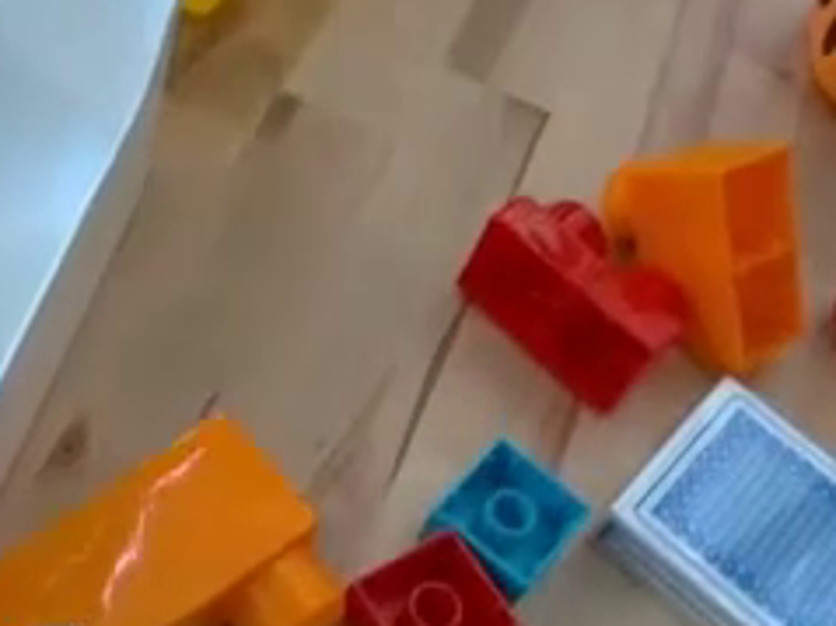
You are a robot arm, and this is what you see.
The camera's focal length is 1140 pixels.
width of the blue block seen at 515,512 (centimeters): 3
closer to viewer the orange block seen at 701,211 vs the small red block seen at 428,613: small red block
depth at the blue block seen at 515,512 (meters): 0.30
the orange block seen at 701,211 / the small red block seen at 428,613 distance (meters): 0.15
